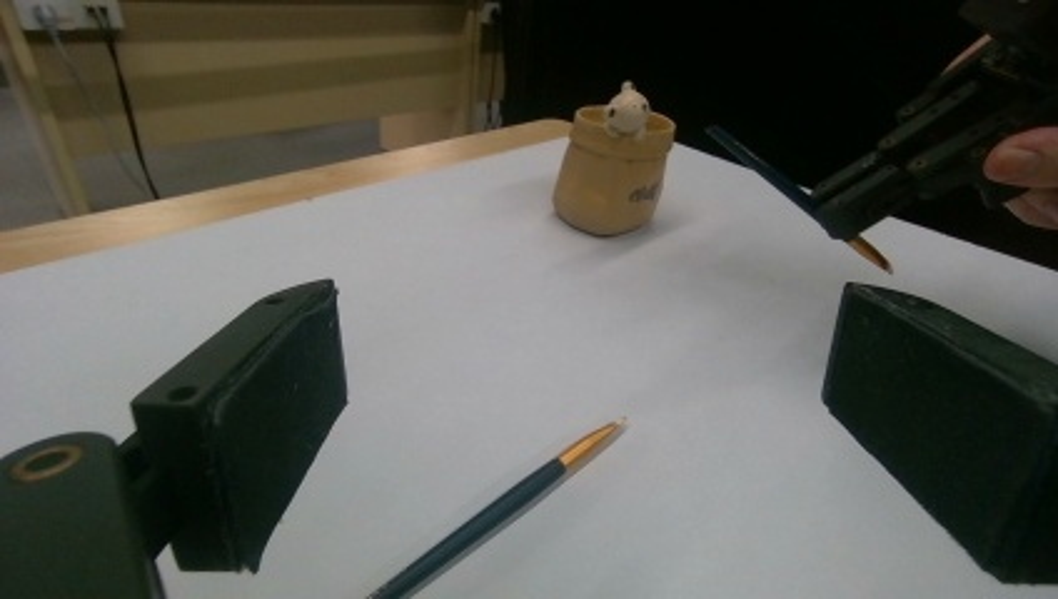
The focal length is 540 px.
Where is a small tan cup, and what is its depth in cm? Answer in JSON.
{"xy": [612, 175], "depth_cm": 37.6}
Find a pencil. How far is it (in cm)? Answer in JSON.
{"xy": [417, 575], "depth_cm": 17.8}
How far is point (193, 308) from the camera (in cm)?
28.6
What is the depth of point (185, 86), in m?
1.318
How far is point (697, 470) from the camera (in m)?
0.232
